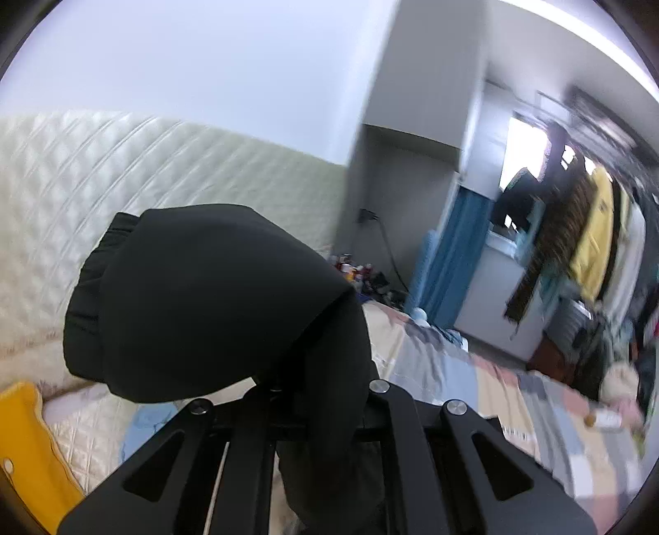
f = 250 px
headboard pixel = (144, 173)
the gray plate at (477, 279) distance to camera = Gray plate not found
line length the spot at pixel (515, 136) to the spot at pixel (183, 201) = 230.7 centimetres
